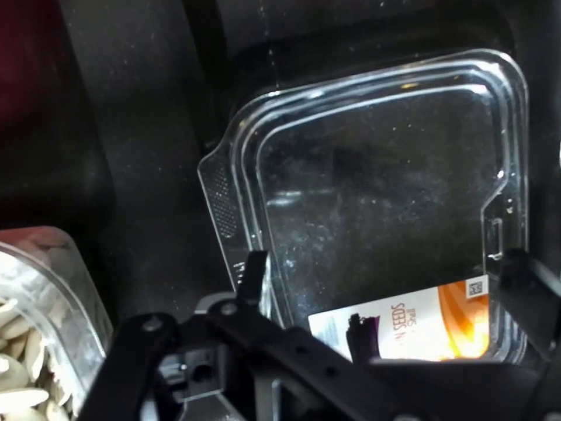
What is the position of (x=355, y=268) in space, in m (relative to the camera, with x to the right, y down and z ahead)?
(0.035, 0.027, 0.198)

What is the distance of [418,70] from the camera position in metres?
0.168

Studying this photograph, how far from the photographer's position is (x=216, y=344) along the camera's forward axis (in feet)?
0.367

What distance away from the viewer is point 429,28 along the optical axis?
16.3cm

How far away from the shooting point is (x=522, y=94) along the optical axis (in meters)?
0.176

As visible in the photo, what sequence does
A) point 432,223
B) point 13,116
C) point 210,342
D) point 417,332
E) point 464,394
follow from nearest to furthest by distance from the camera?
point 464,394 < point 210,342 < point 13,116 < point 432,223 < point 417,332

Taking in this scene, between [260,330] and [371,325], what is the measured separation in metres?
0.122

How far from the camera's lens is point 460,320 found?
0.705 ft

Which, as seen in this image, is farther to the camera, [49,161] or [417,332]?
[417,332]

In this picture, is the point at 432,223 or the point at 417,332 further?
the point at 417,332

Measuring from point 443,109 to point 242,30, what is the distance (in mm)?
86

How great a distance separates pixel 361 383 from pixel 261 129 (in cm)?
11.5

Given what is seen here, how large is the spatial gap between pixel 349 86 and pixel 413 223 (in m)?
0.069

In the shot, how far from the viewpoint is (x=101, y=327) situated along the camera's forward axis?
183 millimetres

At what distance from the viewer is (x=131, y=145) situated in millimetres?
169

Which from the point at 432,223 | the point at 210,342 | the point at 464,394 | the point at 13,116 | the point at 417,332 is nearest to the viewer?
the point at 464,394

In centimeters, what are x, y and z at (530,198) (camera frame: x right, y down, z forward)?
(11.7, -0.6, 19.5)

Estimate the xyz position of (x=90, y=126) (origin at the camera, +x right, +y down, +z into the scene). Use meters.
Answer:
(-0.071, -0.031, 0.165)

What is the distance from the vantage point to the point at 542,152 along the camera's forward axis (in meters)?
0.187

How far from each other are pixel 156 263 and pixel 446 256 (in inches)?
5.25

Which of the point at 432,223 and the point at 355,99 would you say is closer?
the point at 355,99

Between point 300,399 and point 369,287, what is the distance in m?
0.126

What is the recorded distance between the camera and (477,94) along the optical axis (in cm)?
17.4
